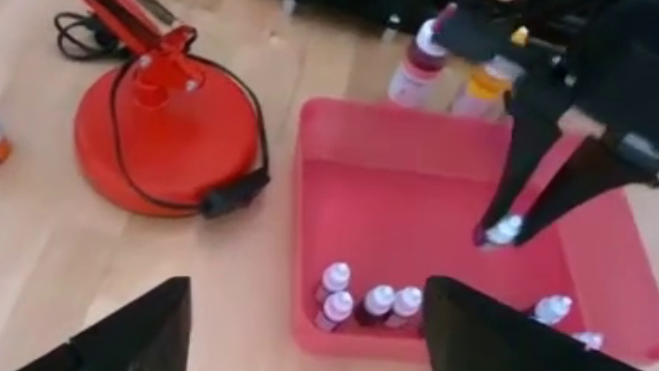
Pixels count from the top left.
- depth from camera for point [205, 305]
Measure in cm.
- Its depth is about 38 cm.
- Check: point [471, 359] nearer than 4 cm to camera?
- No
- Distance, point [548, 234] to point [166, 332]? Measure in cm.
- My estimate is 46 cm.
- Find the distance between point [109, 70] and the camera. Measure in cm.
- Somewhere near 47 cm.
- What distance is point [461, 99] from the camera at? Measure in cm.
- I'd estimate 49 cm.
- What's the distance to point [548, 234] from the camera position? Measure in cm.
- About 50 cm from the camera.
